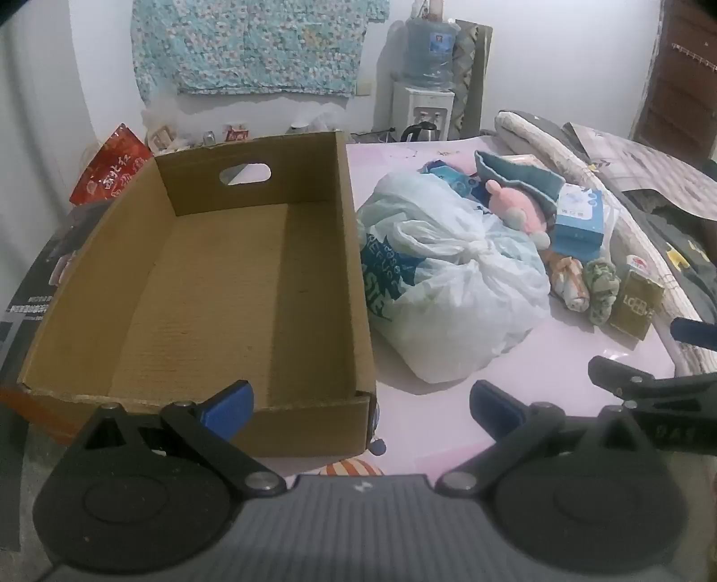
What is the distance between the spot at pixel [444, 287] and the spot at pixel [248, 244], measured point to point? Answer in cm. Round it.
About 27 centimetres.
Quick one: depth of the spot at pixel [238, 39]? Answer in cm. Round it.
Its depth is about 120 centimetres.
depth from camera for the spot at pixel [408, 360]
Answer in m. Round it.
I'd estimate 0.29 metres.
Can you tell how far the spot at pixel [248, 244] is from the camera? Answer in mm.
The spot at pixel [248, 244] sits about 417 millimetres away.
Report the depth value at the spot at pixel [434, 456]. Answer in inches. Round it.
Roughly 10 inches.
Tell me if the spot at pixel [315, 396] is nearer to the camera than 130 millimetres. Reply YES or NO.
NO
